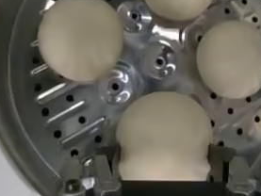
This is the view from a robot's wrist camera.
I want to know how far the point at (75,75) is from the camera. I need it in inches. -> 10.8
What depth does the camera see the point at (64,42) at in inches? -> 10.4
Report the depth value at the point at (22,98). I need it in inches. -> 11.0
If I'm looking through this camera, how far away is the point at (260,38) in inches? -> 11.2
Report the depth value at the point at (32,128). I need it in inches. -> 10.9
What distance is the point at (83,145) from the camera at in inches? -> 11.3
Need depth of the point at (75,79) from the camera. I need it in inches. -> 11.0
